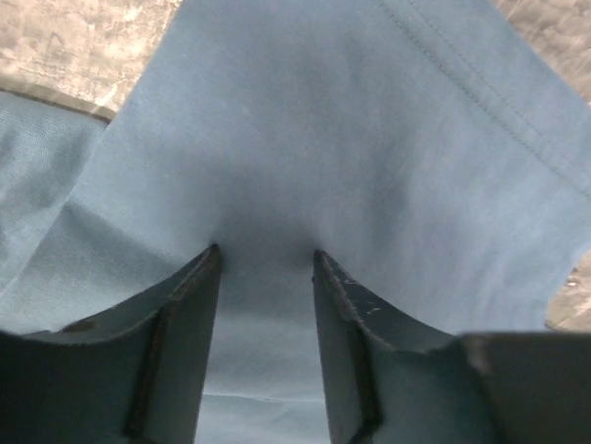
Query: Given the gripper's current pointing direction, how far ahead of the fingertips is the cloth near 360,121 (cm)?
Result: Approximately 3 centimetres.
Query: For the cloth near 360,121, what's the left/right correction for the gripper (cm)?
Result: For the cloth near 360,121: 3 centimetres to the right.
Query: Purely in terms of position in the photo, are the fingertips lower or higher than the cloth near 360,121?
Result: In the photo, the fingertips appear lower than the cloth near 360,121.
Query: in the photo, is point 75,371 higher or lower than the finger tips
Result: In the photo, point 75,371 appears lower than the finger tips.
